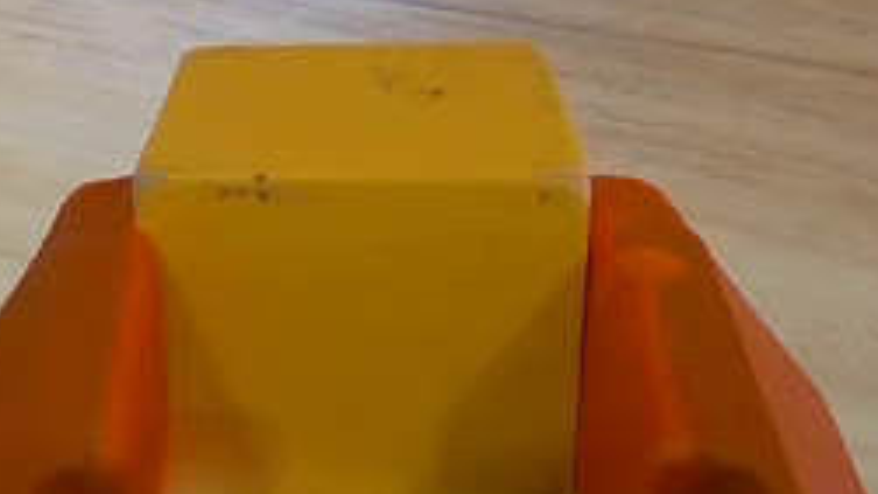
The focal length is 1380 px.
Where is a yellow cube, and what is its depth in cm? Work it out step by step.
Location: (358, 211)
Opposite edges: (166, 290), (582, 290)
Span in the image = 582 − 166 = 416 px
Real span ≈ 3.9 cm
Depth = focal length × real span ÷ span in the image = 1380 × 3.9 ÷ 416 = 12.9 cm
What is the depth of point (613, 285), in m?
0.122
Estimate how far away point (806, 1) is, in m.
0.241
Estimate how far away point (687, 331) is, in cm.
11.2
